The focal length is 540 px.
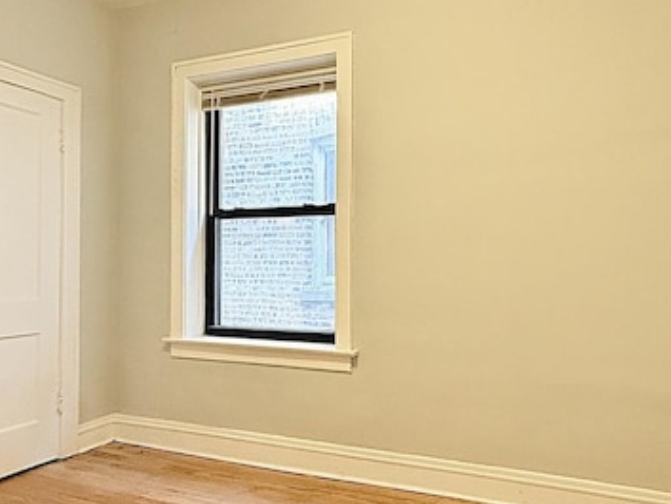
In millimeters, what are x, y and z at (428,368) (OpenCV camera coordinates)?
(467, 567, 2561)

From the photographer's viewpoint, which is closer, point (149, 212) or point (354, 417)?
point (354, 417)

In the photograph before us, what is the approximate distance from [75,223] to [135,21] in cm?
130

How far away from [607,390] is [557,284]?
502 mm

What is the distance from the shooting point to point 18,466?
120 inches

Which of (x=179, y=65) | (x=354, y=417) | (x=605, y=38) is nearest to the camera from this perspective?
(x=605, y=38)

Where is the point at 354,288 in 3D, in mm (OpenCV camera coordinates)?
(117, 188, 2762)

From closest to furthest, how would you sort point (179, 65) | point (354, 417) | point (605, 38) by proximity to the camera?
1. point (605, 38)
2. point (354, 417)
3. point (179, 65)

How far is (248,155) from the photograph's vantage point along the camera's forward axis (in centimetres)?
335

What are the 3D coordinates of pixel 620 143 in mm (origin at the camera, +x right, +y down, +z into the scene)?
(1219, -461, 2141)

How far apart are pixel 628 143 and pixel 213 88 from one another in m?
2.37

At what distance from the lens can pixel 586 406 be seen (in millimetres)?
2196

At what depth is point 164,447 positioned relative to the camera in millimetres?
3363

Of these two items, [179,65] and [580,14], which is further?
[179,65]

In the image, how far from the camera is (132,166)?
354cm

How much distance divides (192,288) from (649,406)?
8.35ft

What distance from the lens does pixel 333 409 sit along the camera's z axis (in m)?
2.82

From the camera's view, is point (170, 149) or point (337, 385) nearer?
point (337, 385)

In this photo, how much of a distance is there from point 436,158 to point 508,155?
35 centimetres

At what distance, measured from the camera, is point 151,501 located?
2627mm

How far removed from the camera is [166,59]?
3.42 metres

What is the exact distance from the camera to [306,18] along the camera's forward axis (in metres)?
2.94

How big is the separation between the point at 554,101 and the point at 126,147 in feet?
8.46
